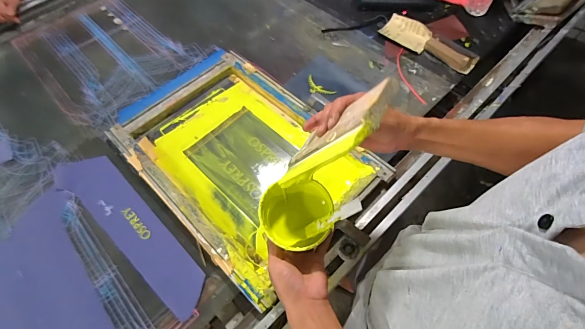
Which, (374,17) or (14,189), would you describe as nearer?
(14,189)

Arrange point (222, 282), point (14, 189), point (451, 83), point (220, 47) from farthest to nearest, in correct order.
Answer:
1. point (220, 47)
2. point (451, 83)
3. point (14, 189)
4. point (222, 282)

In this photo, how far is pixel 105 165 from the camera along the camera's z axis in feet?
2.31

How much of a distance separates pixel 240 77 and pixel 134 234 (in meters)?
0.46

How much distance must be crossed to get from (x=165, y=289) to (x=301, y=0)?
2.893 ft

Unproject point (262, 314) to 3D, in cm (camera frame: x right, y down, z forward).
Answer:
(-5.3, 26.0, 54.4)

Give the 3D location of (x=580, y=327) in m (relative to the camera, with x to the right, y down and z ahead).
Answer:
(0.147, 0.083, 0.160)

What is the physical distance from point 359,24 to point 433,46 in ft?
0.72

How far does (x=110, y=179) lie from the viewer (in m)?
0.69

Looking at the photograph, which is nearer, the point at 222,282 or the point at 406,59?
the point at 222,282

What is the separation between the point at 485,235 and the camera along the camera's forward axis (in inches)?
10.36

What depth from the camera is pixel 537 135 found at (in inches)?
16.16

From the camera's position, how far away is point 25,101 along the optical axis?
0.80m

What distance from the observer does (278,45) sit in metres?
0.88

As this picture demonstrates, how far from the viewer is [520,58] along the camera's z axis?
81.1 cm

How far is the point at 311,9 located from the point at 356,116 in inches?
28.93

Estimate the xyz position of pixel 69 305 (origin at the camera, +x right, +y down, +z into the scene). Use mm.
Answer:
(-410, 258, 574)

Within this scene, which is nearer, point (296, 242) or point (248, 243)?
point (296, 242)

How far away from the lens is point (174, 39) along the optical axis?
0.90 metres

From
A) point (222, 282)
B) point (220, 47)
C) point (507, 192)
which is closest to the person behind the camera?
point (507, 192)

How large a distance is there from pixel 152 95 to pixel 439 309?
2.537 feet

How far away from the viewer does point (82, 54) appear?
0.88 meters

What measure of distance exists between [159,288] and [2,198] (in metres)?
0.41
